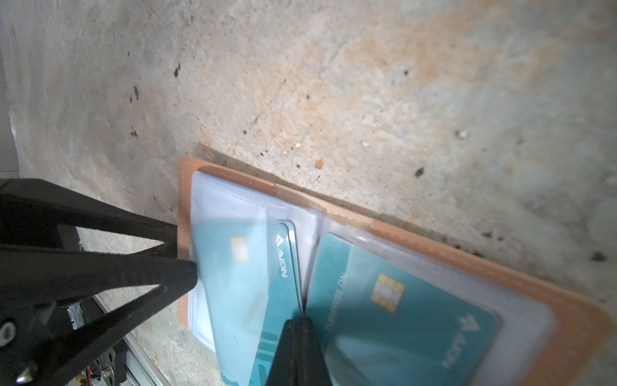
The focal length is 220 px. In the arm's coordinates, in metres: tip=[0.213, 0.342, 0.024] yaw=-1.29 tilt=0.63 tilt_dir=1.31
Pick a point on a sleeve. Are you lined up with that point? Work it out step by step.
Sleeve: at (227, 206)
Where the gripper would land if lowered straight down: (307, 318)
Gap right in the picture ≈ -0.041 m
Gap up in the picture ≈ 0.048 m
Picture right, in the arm's axes = (cos(yaw), sin(yaw)) = (cos(-1.29), sin(-1.29)) = (0.277, -0.961)
Picture up, in the arm's axes = (-sin(yaw), cos(yaw)) = (0.961, 0.277)
Move = gap right · picture right + gap up · picture up = -0.041 · (0.277, -0.961) + 0.048 · (0.961, 0.277) = (0.035, 0.053) m
Goal = tip + move = (0.213, 0.342) + (0.035, 0.053) = (0.248, 0.395) m
Distance to move = √(0.035² + 0.053²) = 0.064 m
Lined up (within 0.02 m)? 0.064 ≥ 0.02, so no
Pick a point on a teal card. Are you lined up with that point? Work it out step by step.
Teal card: at (280, 287)
Where the gripper would land if lowered straight down: (307, 318)
Gap right in the picture ≈ -0.009 m
Gap up in the picture ≈ 0.016 m
Picture right, in the arm's axes = (cos(yaw), sin(yaw)) = (cos(-1.29), sin(-1.29)) = (0.277, -0.961)
Picture up, in the arm's axes = (-sin(yaw), cos(yaw)) = (0.961, 0.277)
Move = gap right · picture right + gap up · picture up = -0.009 · (0.277, -0.961) + 0.016 · (0.961, 0.277) = (0.013, 0.013) m
Goal = tip + move = (0.213, 0.342) + (0.013, 0.013) = (0.226, 0.355) m
Distance to move = √(0.013² + 0.013²) = 0.018 m
Lined up (within 0.02 m)? 0.018 < 0.02, so yes
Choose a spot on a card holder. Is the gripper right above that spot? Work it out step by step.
Card holder: at (434, 247)
Where the gripper would land if lowered straight down: (307, 318)
Gap right in the picture ≈ 0.048 m
Gap up in the picture ≈ 0.042 m
Picture right, in the arm's axes = (cos(yaw), sin(yaw)) = (cos(-1.29), sin(-1.29)) = (0.277, -0.961)
Picture up, in the arm's axes = (-sin(yaw), cos(yaw)) = (0.961, 0.277)
Move = gap right · picture right + gap up · picture up = 0.048 · (0.277, -0.961) + 0.042 · (0.961, 0.277) = (0.054, -0.034) m
Goal = tip + move = (0.213, 0.342) + (0.054, -0.034) = (0.267, 0.308) m
Distance to move = √(0.054² + (-0.034)²) = 0.064 m
Lined up (within 0.02 m)? 0.064 ≥ 0.02, so no
